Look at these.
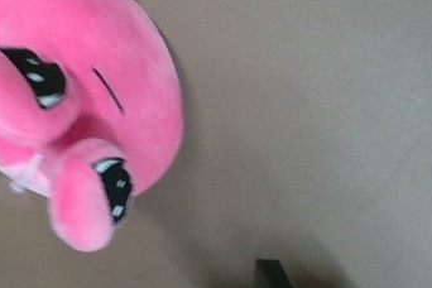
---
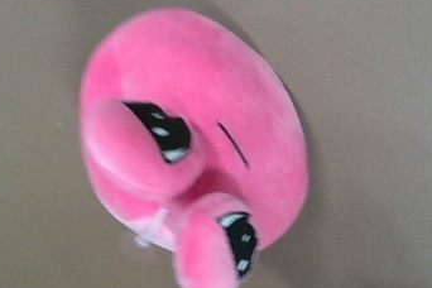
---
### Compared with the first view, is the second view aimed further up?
yes

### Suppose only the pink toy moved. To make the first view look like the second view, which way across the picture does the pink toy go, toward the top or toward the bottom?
toward the bottom

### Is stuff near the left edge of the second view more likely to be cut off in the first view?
yes

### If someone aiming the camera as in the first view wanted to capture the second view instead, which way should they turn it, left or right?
left

